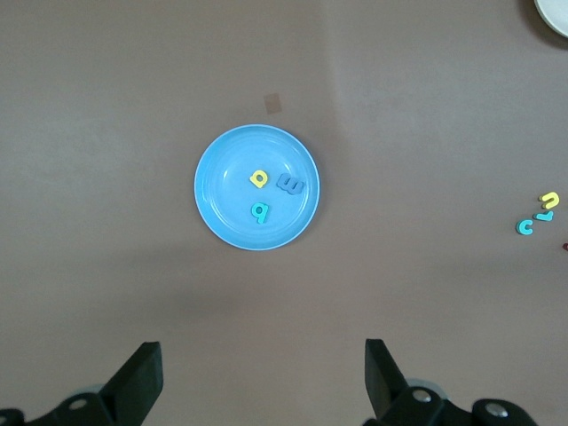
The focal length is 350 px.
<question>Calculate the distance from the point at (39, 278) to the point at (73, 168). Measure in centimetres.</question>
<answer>20.3 centimeters.</answer>
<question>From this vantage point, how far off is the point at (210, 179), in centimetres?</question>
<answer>55.1 centimeters.</answer>
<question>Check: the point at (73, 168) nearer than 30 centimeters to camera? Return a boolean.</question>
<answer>False</answer>
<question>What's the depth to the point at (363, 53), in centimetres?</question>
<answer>53.4 centimeters.</answer>
